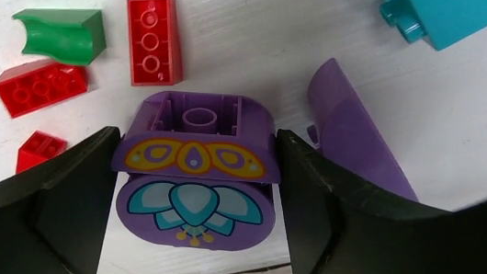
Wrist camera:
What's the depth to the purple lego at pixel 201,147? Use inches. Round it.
5 inches.
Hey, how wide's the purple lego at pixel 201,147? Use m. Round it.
0.06 meters.
